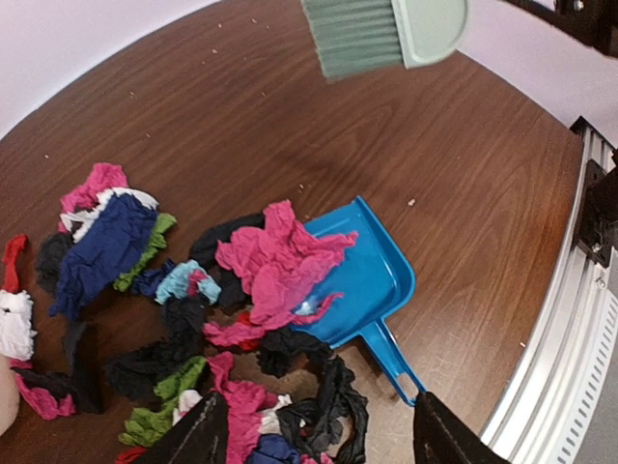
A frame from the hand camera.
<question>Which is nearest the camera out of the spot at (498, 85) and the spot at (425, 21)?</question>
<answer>the spot at (425, 21)</answer>
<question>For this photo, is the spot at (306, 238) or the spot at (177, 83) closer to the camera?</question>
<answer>the spot at (306, 238)</answer>
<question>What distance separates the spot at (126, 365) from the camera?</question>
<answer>about 19.6 centimeters</answer>
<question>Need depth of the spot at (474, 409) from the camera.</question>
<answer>about 23.7 centimeters</answer>
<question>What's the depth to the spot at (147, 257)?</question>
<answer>about 25.8 centimeters</answer>
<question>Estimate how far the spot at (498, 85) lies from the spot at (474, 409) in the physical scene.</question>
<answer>about 48.9 centimeters</answer>
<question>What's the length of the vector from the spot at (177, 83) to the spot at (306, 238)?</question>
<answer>about 29.7 centimeters</answer>
